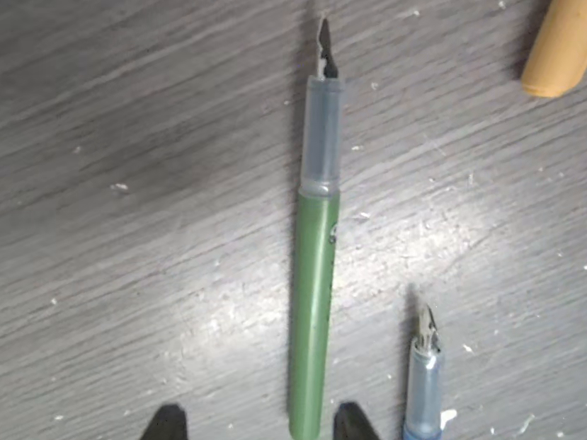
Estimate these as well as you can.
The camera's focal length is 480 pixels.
dark green pen in frame	true
camera-to-point at [280, 390] distance	6.5 inches
